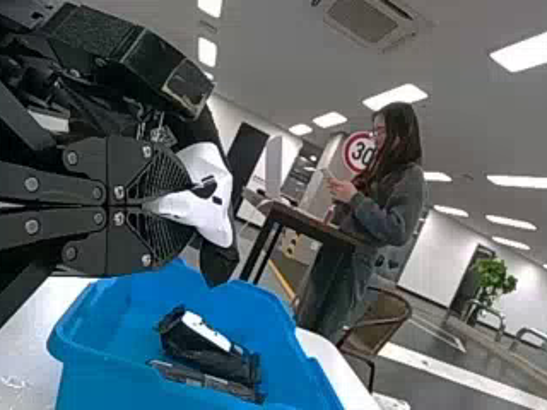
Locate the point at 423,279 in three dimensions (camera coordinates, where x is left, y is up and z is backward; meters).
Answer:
(-2.492, -1.242, -5.969)

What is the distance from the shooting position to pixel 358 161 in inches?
145.33

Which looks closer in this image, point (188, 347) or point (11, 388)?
point (11, 388)

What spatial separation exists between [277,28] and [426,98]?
169.3cm

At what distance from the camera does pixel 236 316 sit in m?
0.566

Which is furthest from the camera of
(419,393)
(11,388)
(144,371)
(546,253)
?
(546,253)

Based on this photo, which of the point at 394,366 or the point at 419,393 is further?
the point at 394,366

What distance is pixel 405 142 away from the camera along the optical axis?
148.2 cm

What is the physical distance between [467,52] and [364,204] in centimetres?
219.1

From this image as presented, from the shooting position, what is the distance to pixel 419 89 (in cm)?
365.4

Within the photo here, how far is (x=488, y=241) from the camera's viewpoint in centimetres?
613.0

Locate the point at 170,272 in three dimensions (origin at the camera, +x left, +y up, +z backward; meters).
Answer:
(0.143, -0.095, -0.536)

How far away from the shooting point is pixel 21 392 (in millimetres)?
295

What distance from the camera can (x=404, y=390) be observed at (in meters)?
2.773

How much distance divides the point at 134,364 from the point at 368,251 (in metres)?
1.236

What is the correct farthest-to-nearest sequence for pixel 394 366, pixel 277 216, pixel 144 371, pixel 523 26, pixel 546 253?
pixel 546 253 > pixel 394 366 > pixel 523 26 > pixel 277 216 > pixel 144 371

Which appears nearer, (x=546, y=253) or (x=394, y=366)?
(x=394, y=366)

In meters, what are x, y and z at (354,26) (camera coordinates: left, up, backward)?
(-0.698, 1.533, -3.111)

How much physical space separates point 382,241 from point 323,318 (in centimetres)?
36.6

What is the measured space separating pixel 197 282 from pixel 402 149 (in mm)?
1178

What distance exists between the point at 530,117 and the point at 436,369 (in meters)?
2.604

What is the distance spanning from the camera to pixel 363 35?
3176 mm

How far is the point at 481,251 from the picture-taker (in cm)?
612.0
